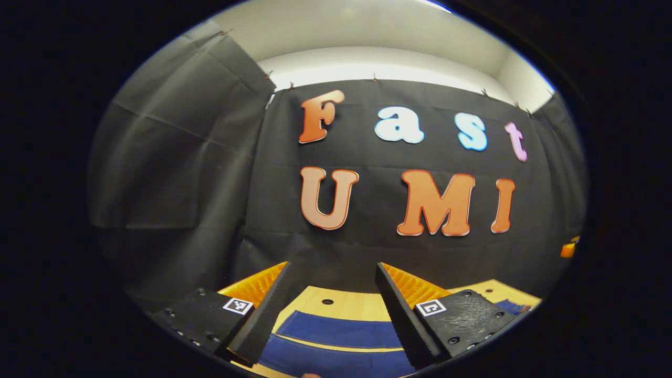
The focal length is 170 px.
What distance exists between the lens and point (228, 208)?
681mm

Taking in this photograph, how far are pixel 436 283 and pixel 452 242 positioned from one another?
25.5 centimetres

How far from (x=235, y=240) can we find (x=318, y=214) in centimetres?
46.2

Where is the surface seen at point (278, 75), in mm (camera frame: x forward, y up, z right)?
(976, 1049, -451)

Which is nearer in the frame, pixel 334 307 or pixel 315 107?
pixel 334 307

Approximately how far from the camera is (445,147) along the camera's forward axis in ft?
2.248

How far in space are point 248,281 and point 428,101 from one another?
1136 millimetres

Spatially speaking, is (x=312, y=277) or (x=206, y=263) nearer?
(x=206, y=263)

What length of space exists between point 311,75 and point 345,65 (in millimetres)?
278

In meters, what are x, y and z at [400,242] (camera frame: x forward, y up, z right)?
(0.686, -0.261, 0.296)

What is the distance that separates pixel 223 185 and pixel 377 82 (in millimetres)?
1115

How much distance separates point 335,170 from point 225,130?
0.588 meters

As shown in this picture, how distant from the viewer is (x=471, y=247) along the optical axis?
1.935 feet

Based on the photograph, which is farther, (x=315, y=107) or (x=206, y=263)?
(x=315, y=107)

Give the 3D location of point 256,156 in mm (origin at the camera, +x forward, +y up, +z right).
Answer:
(833, 220, -433)

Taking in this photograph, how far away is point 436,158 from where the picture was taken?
2.254ft

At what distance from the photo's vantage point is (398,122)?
0.760m

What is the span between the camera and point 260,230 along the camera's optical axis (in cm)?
79.8

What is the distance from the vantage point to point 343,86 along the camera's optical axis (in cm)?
87.9

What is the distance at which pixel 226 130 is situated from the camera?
0.626 metres

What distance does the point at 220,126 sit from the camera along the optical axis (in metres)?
0.585
